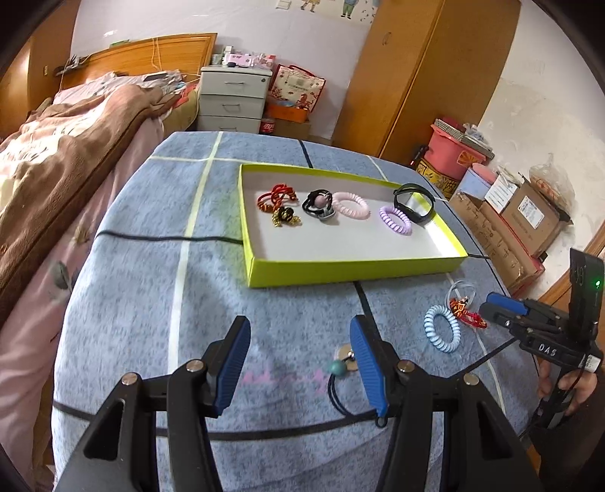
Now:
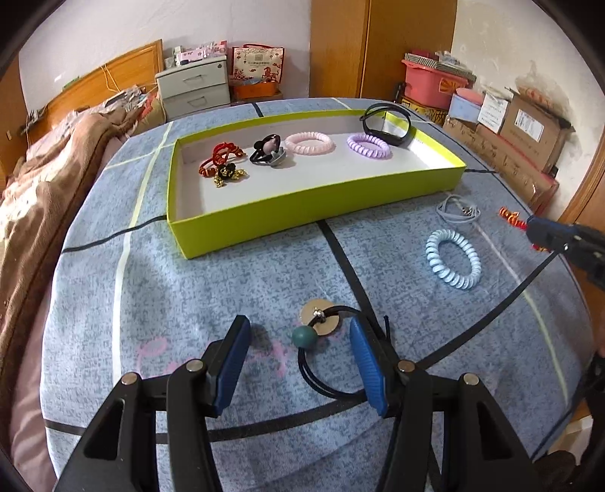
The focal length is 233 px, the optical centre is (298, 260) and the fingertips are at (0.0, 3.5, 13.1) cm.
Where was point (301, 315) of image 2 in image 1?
[339, 353]
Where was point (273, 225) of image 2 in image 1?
[326, 279]
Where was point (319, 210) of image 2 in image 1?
[360, 275]
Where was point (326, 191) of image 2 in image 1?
[366, 264]
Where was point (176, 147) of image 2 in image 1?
[239, 173]
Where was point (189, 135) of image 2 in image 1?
[250, 163]
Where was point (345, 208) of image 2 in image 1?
[375, 276]
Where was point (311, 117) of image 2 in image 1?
[354, 180]
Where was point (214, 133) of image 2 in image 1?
[273, 169]
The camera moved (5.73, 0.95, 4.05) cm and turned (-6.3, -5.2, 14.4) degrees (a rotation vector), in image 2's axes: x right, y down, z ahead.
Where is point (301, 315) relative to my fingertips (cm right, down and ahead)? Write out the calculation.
In image 1: (339, 353)
Lens distortion: small
With the camera's turn undone = (339, 353) rotated by (6.3, 5.2, -14.4) degrees = (378, 311)
Parallax in x = 378 - 301 = 77 px
Pixels from centre = 378 - 298 = 80 px
Depth = (focal length · move right - pixels from centre · move ahead) / parallax = (233 · 5.73 - 80 · 4.05) / 77 = (1335.09 - 324) / 77 = 1011.09 / 77 = 13.1 cm
Right of the camera = (x - centre x) · depth / focal length = (301 - 298) · 13.1 / 233 = 0.2 cm
Down from the camera = (y - centre y) · depth / focal length = (315 - 260) · 13.1 / 233 = 3.1 cm
From the fingertips = (right, down, depth) - fingertips = (0.2, 3.1, 13.1) - (0.0, 3.5, 13.1) = (0.2, -0.4, 0.0) cm
Between the fingers? yes
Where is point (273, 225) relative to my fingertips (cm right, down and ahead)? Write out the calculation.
In image 1: (326, 279)
Lens distortion: small
With the camera's turn undone = (326, 279) rotated by (6.3, 5.2, -14.4) degrees = (348, 243)
Parallax in x = 348 - 273 = 75 px
Pixels from centre = 348 - 298 = 50 px
Depth = (focal length · move right - pixels from centre · move ahead) / parallax = (233 · 5.73 - 50 · 4.05) / 75 = (1335.09 - 202.5) / 75 = 1132.59 / 75 = 15.1 cm
Right of the camera = (x - centre x) · depth / focal length = (273 - 298) · 15.1 / 233 = -1.6 cm
Down from the camera = (y - centre y) · depth / focal length = (225 - 260) · 15.1 / 233 = -2.3 cm
From the fingertips = (right, down, depth) - fingertips = (-1.6, -2.3, 15.1) - (0.0, 3.5, 13.1) = (-1.6, -5.8, 2.0) cm
Between the fingers? no
